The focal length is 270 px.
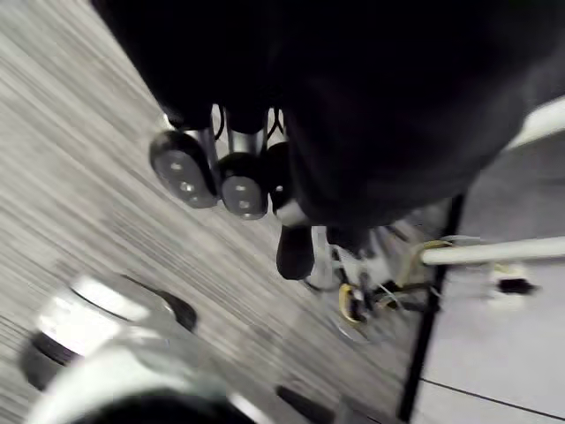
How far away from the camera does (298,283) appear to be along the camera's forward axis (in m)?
0.76

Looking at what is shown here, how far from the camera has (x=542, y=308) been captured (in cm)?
69.5

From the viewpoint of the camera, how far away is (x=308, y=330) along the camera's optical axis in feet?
2.46

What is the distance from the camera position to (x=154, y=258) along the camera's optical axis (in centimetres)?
57.1

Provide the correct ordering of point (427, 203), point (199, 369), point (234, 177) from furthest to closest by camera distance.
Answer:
point (199, 369) > point (234, 177) > point (427, 203)

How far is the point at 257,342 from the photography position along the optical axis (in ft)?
2.19

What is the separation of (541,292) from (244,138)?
0.95 meters

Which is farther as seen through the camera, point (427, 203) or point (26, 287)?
point (26, 287)

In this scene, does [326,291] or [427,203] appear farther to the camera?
[326,291]

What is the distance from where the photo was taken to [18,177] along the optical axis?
473 mm

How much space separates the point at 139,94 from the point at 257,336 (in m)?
0.64

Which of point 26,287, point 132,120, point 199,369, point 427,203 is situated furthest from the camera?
point 132,120

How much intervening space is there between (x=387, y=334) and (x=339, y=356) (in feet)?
0.73

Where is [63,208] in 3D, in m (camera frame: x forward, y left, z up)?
(0.501, 0.428, 0.023)

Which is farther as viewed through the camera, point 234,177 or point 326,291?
point 326,291

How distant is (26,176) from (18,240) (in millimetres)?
117

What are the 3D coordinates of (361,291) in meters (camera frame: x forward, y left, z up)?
(0.825, -0.218, -0.219)

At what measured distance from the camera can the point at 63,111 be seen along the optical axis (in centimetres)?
52.2

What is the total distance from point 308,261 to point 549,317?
0.87m

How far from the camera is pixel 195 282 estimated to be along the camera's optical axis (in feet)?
2.00

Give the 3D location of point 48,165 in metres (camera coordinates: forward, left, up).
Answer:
(0.498, 0.454, 0.104)

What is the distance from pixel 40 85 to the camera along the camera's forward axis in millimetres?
507
